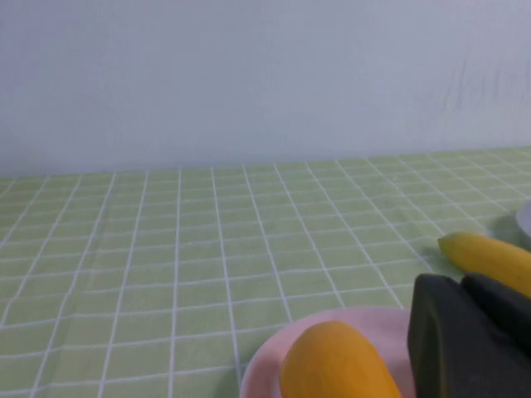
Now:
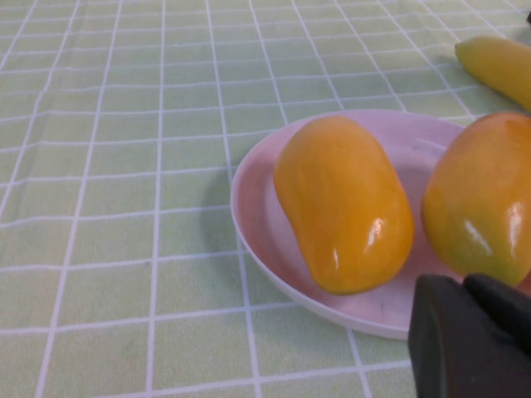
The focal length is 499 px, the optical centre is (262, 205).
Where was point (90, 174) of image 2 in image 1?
[107, 378]
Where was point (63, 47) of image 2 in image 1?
[88, 249]
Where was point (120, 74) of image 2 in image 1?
[139, 273]
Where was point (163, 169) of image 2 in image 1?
[175, 370]
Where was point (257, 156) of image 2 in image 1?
[264, 356]
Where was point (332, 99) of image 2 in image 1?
[330, 292]
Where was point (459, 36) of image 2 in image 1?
[441, 227]
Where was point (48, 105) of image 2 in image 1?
[72, 308]
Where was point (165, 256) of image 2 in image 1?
out of view
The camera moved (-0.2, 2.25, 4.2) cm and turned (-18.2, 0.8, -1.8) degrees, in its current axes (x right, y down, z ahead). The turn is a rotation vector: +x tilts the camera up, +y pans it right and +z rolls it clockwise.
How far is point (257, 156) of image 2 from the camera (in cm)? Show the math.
Same point in image 1: (264, 356)
Lens distortion: small
With the camera's turn undone = (264, 356) rotated by (18.2, -0.8, 1.8) degrees = (255, 193)
Shift in y = 193 - 156 = 37 px
Pixels from centre = 193 - 205 = -12 px
Depth = (focal length · move down - pixels from centre · move ahead) / shift = (499 · 2.25 - (-12) · 4.2) / 37 = (1122.75 - (-50.4)) / 37 = 1173.15 / 37 = 31.7 cm
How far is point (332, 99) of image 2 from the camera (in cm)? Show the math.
Same point in image 1: (330, 292)
Lens distortion: small
With the camera's turn undone = (330, 292) rotated by (18.2, -0.8, 1.8) degrees = (322, 134)
Shift in y = 134 - 99 = 35 px
Pixels from centre = 134 - 205 = -71 px
Depth = (focal length · move down - pixels from centre · move ahead) / shift = (499 · 2.25 - (-71) · 4.2) / 35 = (1122.75 - (-298.2)) / 35 = 1420.95 / 35 = 40.6 cm
